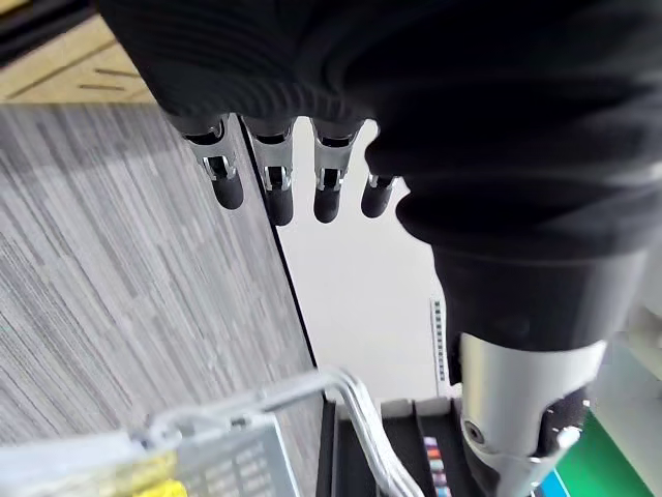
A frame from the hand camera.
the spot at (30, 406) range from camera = 61.5cm
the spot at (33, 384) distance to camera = 62.7cm
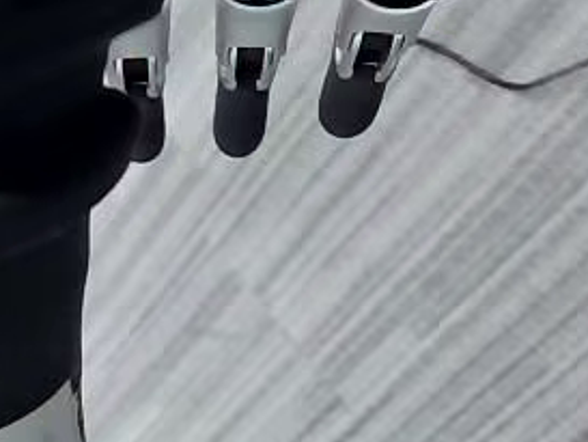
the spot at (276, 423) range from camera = 76.2cm
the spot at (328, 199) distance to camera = 83.6cm
